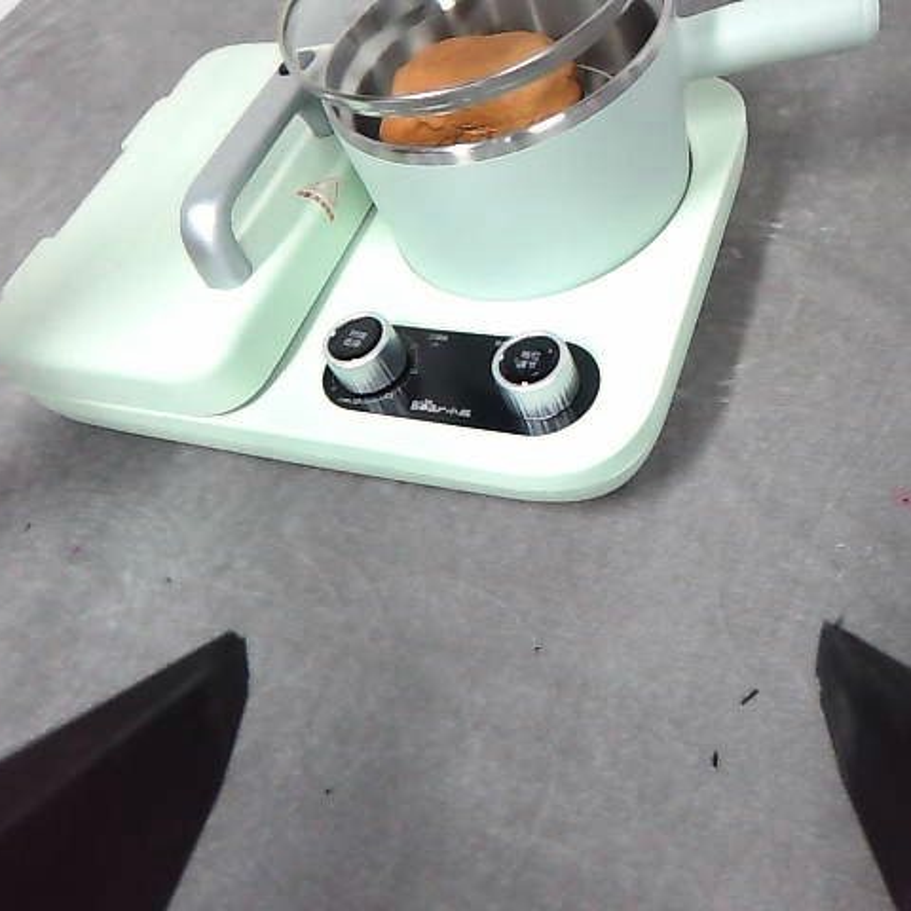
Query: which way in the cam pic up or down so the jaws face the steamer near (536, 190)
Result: up
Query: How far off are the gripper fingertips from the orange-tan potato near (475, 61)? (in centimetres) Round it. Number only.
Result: 31
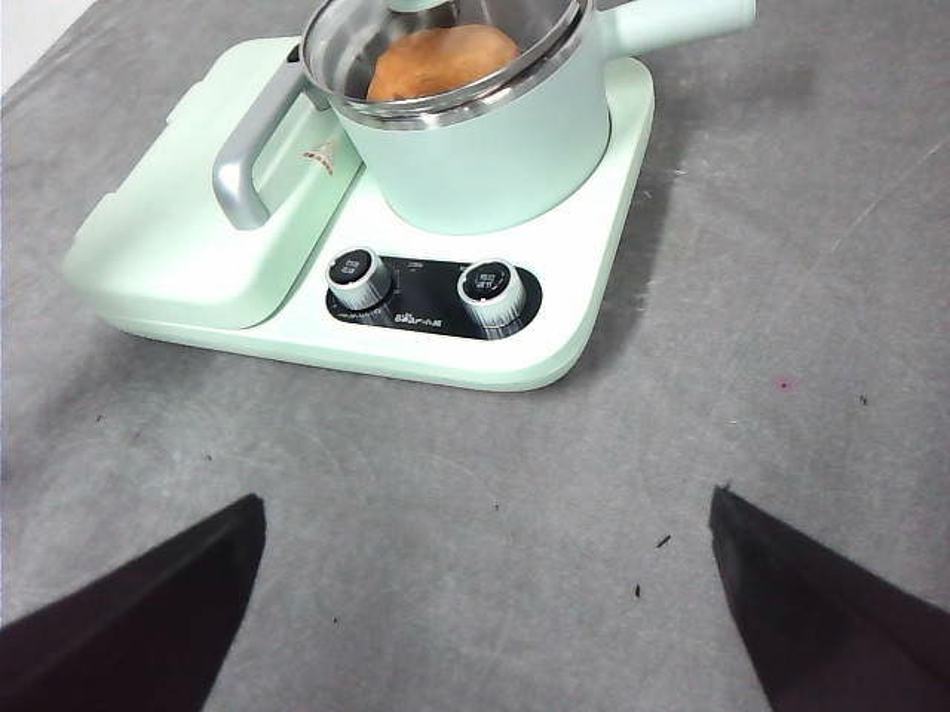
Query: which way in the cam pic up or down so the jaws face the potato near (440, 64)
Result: up
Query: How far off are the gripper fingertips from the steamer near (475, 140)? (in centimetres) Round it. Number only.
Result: 26
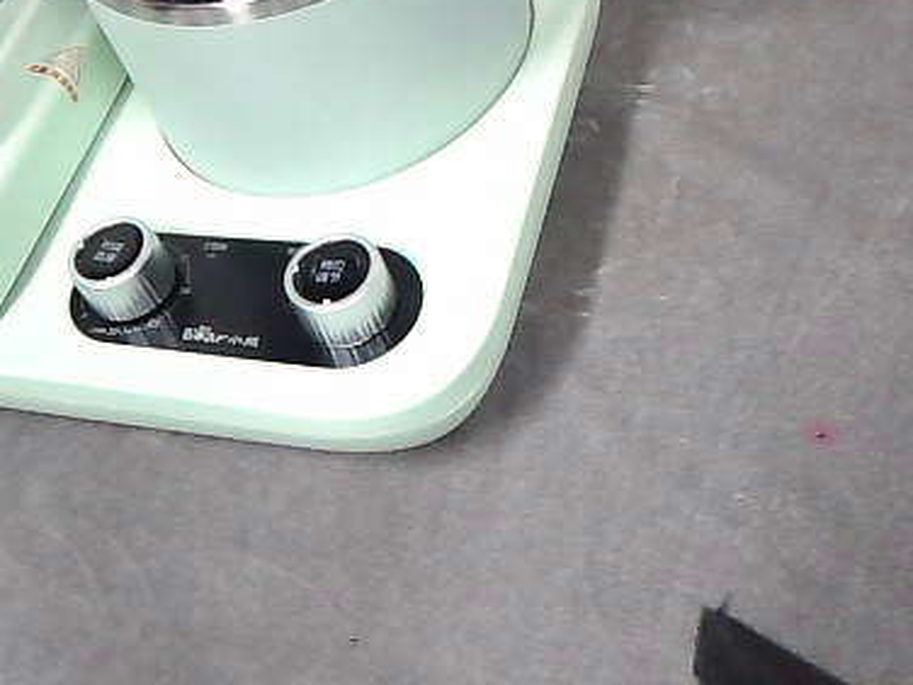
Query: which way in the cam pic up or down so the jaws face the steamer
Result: up
